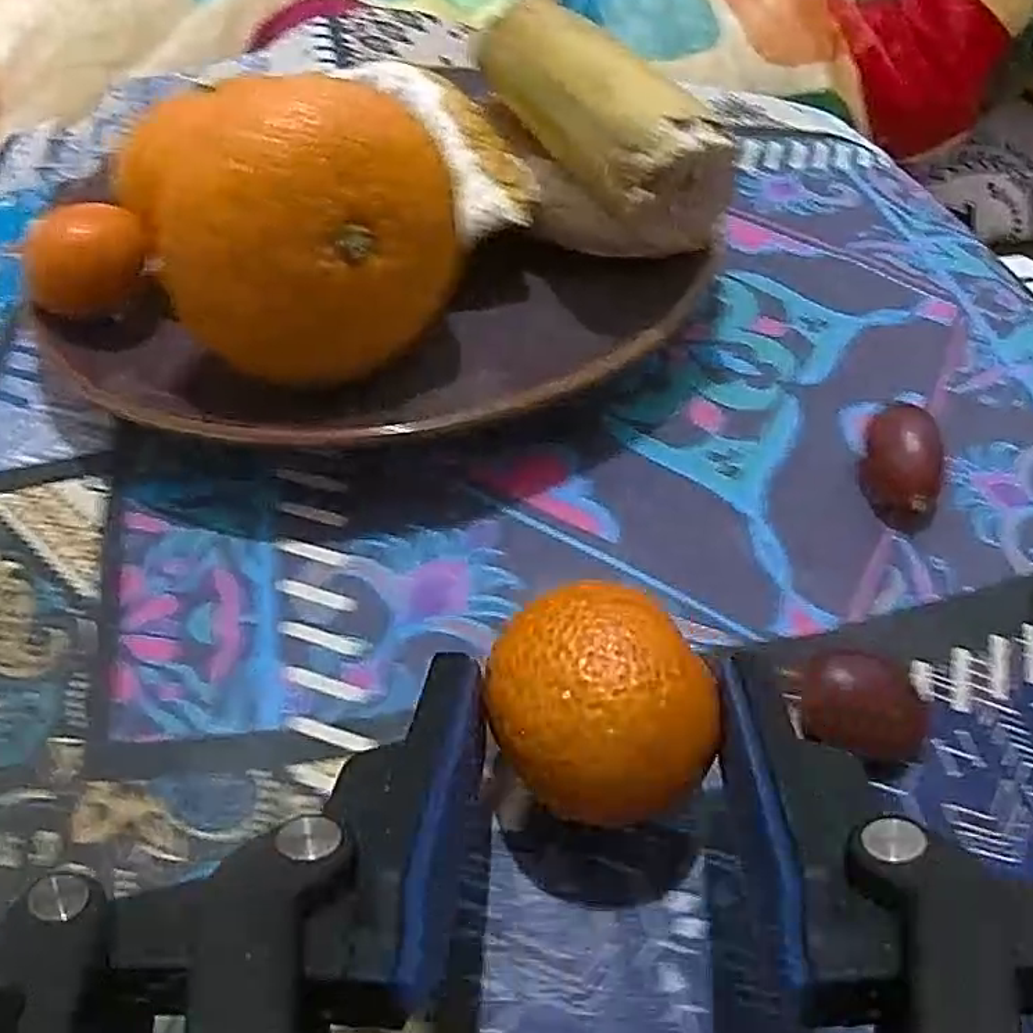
1. To sit in the horizontal centre of the image, should the dark red fruit at pixel (867, 703) move right or left?
left
2. Which direction, right or left, gets the dark red fruit at pixel (867, 703) over to the brown plate at pixel (548, 347)?
left
3. Is the dark red fruit at pixel (867, 703) sitting left or right of the small tangerine in the photo?
right
4. To reach where the brown plate at pixel (548, 347) sits, must the small tangerine move closer to the camera or farther from the camera?
farther
5. I need to know whether the small tangerine is narrow enough for fingers that open to 7 cm. Is it? Reply YES or NO.
YES
6. Moving the small tangerine toward the brown plate at pixel (548, 347): up or down, as seen in the picture?
up
7. In the photo, compared with the dark red fruit at pixel (867, 703), is the brown plate at pixel (548, 347) down or up?
up
